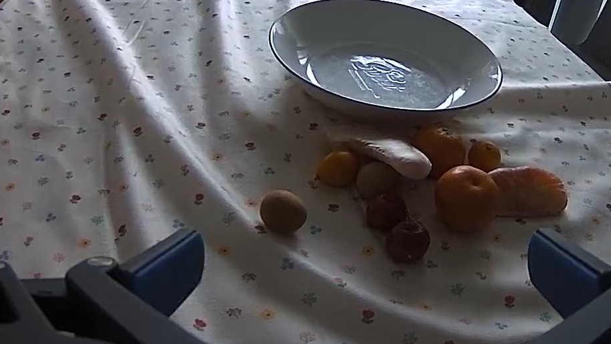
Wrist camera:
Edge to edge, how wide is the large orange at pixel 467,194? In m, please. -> Approximately 0.041 m.
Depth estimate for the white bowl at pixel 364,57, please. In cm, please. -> Roughly 47.6 cm.
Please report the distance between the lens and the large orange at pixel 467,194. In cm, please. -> The large orange at pixel 467,194 sits about 29.9 cm away.
